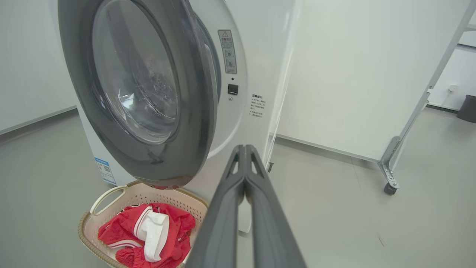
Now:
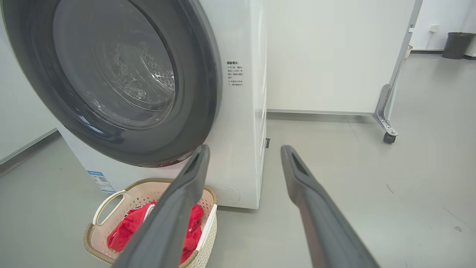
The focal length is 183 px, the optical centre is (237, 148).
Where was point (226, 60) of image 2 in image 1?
[252, 92]
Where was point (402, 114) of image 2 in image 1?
[406, 167]
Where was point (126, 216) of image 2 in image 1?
[122, 211]
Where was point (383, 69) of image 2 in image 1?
[396, 121]
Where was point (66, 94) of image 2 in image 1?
[96, 85]
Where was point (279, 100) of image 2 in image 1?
[290, 128]
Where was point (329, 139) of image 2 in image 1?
[331, 176]
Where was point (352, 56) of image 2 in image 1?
[368, 103]
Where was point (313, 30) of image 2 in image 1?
[336, 71]
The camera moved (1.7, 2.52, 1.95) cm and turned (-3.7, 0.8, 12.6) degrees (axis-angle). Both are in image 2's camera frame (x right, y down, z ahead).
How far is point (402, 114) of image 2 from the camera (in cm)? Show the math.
Match in image 1: (406, 167)
Lens distortion: too large to triangulate
Depth ≈ 106.5 cm
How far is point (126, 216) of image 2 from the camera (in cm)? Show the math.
Match in image 1: (122, 211)
Lens distortion: small
Corrected for the turn = (122, 211) rotated by (3.7, -0.8, -12.6) degrees = (136, 222)
Shift in x = 136 − 126 = 10 px
Pixels from centre = 136 − 237 = -101 px
Depth = (focal length × move right − pixels from centre × move ahead) ÷ shift = (183 × 1.7 − (-101) × 1.95) ÷ 10 = (311.1 − (-196.95)) ÷ 10 = 508.05 ÷ 10 = 50.8 cm
